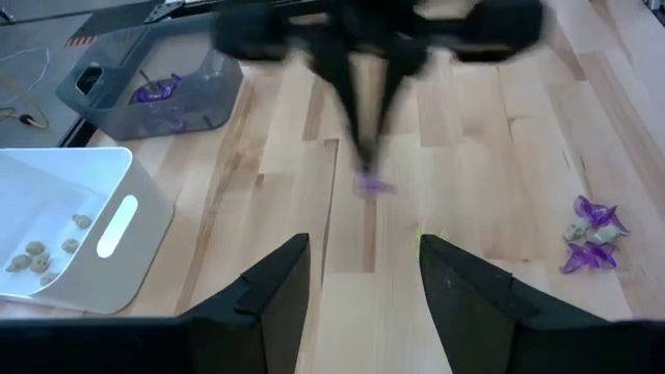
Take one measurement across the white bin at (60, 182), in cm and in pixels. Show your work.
Actual size ≈ 15.0 cm
Edge pixels: (86, 149), (86, 310)
Size in pixels = 310 - 149 = 161 px
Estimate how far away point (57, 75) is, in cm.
247.2
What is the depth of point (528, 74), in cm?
37.2
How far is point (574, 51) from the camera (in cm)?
37.9
